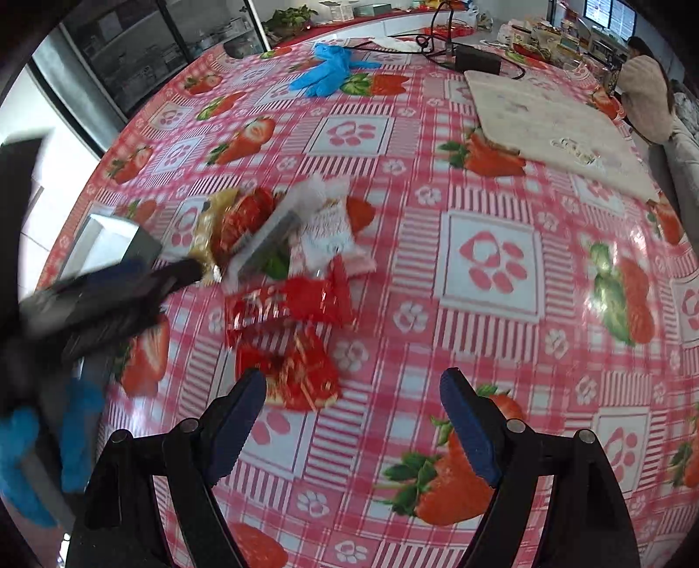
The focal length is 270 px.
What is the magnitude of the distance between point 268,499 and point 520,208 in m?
0.262

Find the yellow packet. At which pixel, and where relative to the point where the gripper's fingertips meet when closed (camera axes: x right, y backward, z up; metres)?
[210, 232], offset (-0.108, -0.050, 0.087)

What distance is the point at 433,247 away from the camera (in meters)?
0.165

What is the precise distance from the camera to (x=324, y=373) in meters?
0.137

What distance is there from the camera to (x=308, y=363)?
13.7cm

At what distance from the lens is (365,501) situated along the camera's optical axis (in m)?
0.119

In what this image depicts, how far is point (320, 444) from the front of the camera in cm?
13.4

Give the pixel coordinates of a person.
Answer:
[646, 88]

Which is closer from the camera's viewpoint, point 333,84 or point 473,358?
point 473,358

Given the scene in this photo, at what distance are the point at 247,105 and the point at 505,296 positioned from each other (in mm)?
387

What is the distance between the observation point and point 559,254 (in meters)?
0.148

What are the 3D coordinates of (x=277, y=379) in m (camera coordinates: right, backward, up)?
(-0.040, -0.137, -0.043)

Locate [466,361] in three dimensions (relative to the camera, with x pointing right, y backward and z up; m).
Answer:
(0.064, -0.138, -0.035)

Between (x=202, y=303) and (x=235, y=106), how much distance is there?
31.6 centimetres

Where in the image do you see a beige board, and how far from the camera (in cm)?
(546, 118), 18.9 cm

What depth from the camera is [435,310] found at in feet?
0.495

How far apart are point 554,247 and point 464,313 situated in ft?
0.298

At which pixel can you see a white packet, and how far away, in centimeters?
(330, 230), 15.9 centimeters

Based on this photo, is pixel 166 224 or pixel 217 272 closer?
pixel 217 272

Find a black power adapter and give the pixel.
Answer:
(479,59)

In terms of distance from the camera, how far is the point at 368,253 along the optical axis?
0.170 m

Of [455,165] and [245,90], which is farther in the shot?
[245,90]
